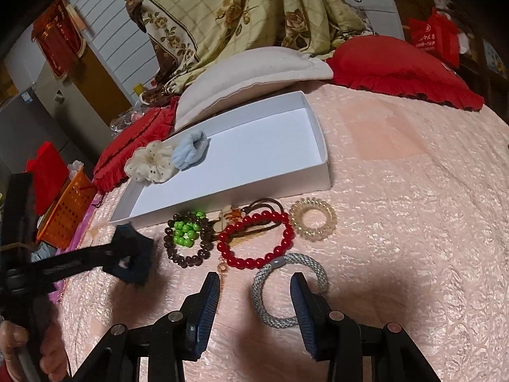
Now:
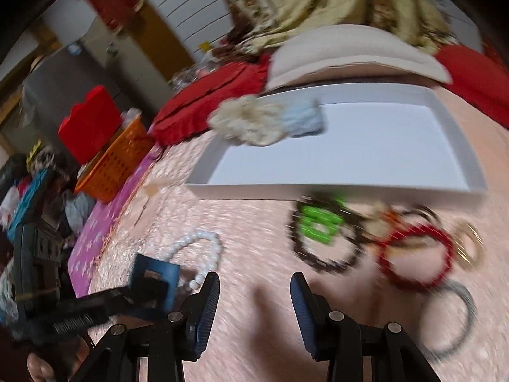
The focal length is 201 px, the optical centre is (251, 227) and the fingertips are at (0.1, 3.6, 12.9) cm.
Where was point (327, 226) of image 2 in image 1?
[188, 234]
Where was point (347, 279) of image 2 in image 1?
[201, 268]
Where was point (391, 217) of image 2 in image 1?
[233, 214]
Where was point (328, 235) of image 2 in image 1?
[189, 240]
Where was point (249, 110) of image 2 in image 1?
[153, 155]
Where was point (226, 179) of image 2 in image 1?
[135, 213]
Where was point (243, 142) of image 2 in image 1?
[151, 182]
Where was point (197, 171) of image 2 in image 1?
[117, 211]
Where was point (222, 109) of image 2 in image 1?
[134, 158]
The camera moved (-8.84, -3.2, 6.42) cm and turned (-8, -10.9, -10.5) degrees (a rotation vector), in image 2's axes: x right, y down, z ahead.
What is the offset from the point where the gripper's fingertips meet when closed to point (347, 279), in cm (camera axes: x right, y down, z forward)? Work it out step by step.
Match in image 1: (201, 268)
Lens distortion: too large to triangulate
Depth: about 13.4 cm
Right of the camera: about 7.2 cm
Down from the camera: about 3.9 cm
From the fingertips = (right, down, depth) - fingertips = (7.2, 3.9, 13.4) - (0.1, 3.6, 12.9) = (7.1, 0.3, 0.5) cm
If I closed now, would that point be between the fingertips? no
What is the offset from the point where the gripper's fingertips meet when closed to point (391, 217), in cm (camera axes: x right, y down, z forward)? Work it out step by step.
Match in image 1: (233, 214)
Lens distortion: too large to triangulate
Depth: about 13.3 cm
Right of the camera: about 11.4 cm
Down from the camera: about -0.8 cm
From the fingertips = (right, down, depth) - fingertips = (11.4, -0.8, 13.3) - (0.1, 3.6, 12.9) = (11.3, -4.4, 0.4) cm
If I closed now, would that point be between the fingertips? no
